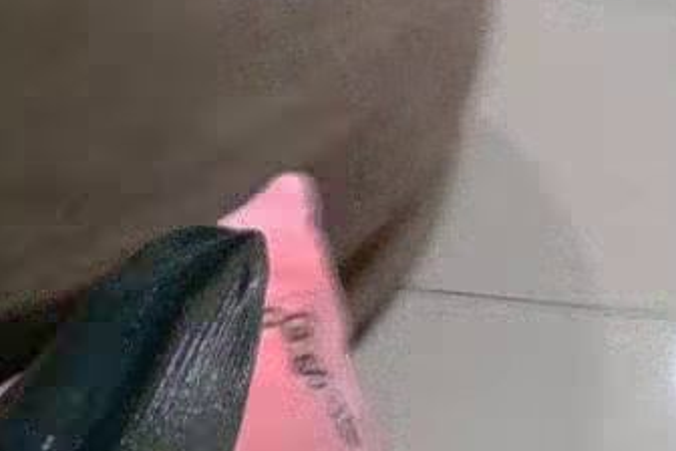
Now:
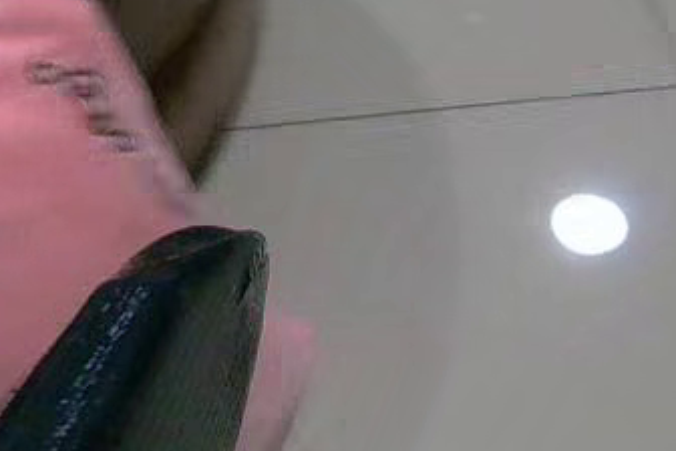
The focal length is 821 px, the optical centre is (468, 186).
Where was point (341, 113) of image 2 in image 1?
[506, 294]
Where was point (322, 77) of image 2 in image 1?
[495, 252]
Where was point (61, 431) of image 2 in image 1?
on the gripper
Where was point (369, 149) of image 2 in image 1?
[525, 338]
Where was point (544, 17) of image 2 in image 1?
out of view
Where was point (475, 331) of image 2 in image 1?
out of view
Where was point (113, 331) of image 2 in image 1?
on the gripper
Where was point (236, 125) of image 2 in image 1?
[406, 286]
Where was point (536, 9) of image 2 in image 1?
out of view
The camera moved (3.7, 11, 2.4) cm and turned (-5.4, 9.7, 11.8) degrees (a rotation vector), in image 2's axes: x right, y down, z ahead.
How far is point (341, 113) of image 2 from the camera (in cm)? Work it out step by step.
Match in image 1: (506, 294)
Lens distortion: small
Without the rotation = (506, 294) rotated by (5.4, -9.7, -11.8) degrees = (381, 221)
Shift in y = 221 - 113 = 108 px
Pixels from centre = 221 - 186 = 35 px
Depth = (focal length × move down - pixels from centre × move ahead) / shift = (821 × 11 - 35 × 2.4) / 108 = (9031 - 84) / 108 = 8947 / 108 = 82.8 cm
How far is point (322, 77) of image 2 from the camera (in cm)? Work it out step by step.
Match in image 1: (495, 252)
Lens distortion: small
Without the rotation = (495, 252) rotated by (5.4, -9.7, -11.8) degrees = (361, 182)
Shift in y = 182 - 77 = 105 px
Pixels from centre = 182 - 186 = -4 px
Depth = (focal length × move down - pixels from centre × move ahead) / shift = (821 × 11 - (-4) × 2.4) / 105 = (9031 - (-9.6)) / 105 = 9040.6 / 105 = 86.1 cm
